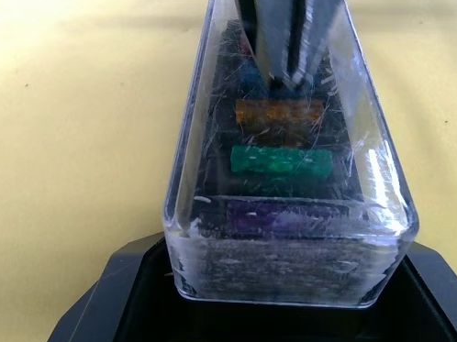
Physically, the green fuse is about 0.7 inches in length.
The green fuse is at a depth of 2.6 inches.
